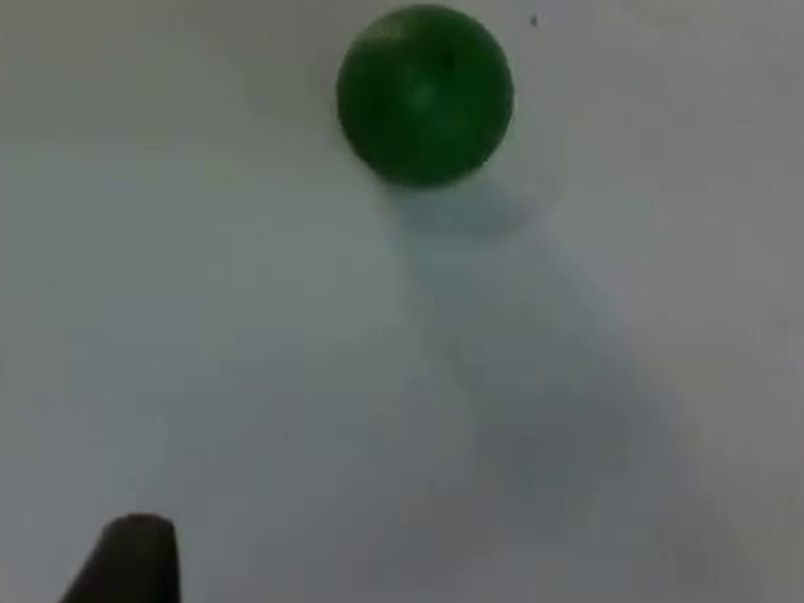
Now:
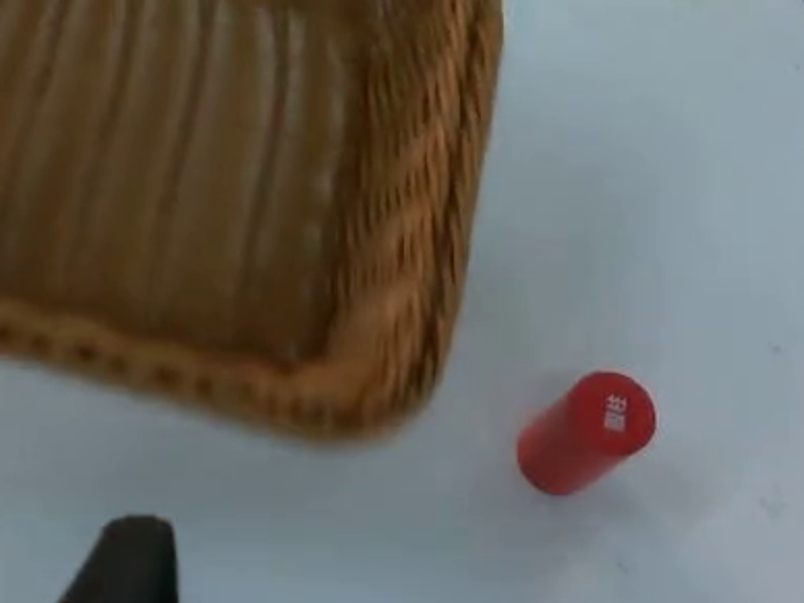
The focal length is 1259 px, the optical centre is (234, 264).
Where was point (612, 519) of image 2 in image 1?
out of view
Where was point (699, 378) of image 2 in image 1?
out of view
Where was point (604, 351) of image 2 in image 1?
out of view
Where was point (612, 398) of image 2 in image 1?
out of view
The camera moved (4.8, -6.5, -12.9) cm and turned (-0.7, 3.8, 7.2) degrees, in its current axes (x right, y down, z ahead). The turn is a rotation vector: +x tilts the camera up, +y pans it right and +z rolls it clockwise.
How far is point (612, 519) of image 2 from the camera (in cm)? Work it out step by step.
Same point in image 1: out of view, so can't triangulate
Depth ≈ 46.1 cm
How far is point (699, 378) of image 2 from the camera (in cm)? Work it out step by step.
Same point in image 1: out of view, so can't triangulate
Depth ≈ 48.8 cm
